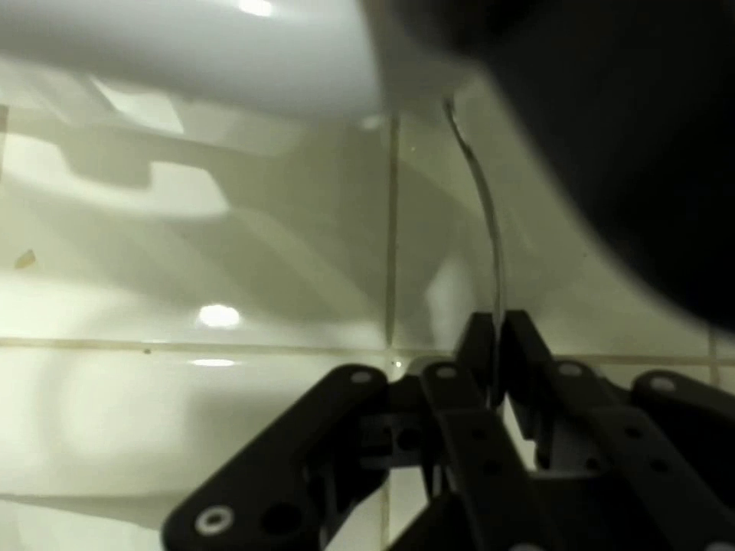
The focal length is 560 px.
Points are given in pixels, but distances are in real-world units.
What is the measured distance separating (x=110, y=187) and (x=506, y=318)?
4.69 inches

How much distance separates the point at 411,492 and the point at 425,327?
0.05 m

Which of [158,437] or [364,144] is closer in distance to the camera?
[158,437]

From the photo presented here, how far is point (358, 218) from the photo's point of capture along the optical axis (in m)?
0.17

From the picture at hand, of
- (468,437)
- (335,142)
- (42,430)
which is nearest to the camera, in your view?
(468,437)

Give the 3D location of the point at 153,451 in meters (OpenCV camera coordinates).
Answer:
(-0.058, 0.048, 0.156)

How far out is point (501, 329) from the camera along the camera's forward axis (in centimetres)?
15.9

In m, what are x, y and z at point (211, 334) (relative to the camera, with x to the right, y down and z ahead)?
(-0.044, 0.017, 0.163)

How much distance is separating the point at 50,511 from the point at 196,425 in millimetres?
40

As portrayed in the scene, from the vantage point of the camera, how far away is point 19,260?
159mm

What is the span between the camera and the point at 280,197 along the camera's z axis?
17.1 cm

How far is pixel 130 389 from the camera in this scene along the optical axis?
15.8cm

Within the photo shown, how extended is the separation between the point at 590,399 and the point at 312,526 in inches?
2.37

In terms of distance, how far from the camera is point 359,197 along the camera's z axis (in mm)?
175

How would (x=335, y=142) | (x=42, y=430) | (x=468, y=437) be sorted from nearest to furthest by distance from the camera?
(x=468, y=437) < (x=42, y=430) < (x=335, y=142)

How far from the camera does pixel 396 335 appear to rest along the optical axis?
0.558 feet

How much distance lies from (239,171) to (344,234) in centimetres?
3.7

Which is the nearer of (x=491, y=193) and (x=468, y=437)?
(x=468, y=437)

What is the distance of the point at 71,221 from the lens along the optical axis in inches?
6.39

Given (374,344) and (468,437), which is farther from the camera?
(374,344)

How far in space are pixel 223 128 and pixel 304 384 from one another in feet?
0.26

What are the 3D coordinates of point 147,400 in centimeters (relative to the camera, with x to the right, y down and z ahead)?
(-6.0, 3.5, 15.8)

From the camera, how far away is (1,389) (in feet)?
0.51
